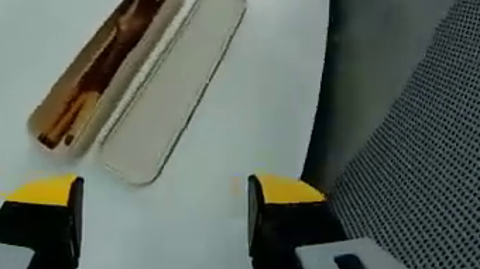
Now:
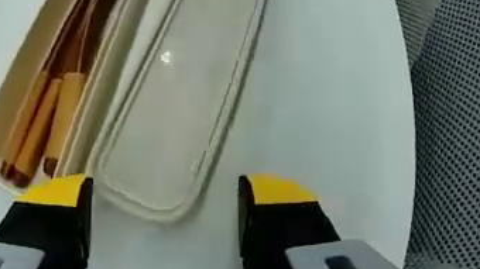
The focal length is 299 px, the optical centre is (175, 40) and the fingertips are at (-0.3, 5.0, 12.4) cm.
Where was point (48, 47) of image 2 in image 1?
[81, 73]
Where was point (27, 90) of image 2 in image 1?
[63, 96]
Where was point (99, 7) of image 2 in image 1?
[118, 54]
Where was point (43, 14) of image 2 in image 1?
[82, 52]
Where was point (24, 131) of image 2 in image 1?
[58, 119]
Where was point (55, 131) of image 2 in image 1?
[76, 123]
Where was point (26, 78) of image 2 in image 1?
[64, 89]
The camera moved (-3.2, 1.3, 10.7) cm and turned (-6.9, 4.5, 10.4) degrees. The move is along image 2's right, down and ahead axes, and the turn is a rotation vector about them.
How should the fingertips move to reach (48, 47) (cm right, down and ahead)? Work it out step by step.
In image 1: (81, 73)
Lens distortion: too large to triangulate
Estimated depth ≈ 16.6 cm
Right of the camera ≈ -7.5 cm
Down from the camera ≈ 0.4 cm
From the fingertips = (right, down, depth) - fingertips = (-7.5, 0.4, 16.6) - (-0.3, 5.0, 12.4) = (-7.2, -4.6, 4.2) cm
Would closing now pinch that exact spot? no
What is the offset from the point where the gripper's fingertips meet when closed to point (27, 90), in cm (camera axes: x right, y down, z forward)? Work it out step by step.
In image 1: (63, 96)
Lens distortion: too large to triangulate
Estimated depth ≈ 15.1 cm
Right of the camera ≈ -8.3 cm
Down from the camera ≈ 2.8 cm
From the fingertips = (right, down, depth) - fingertips = (-8.3, 2.8, 15.1) - (-0.3, 5.0, 12.4) = (-8.0, -2.2, 2.7) cm
Would closing now pinch that exact spot? no
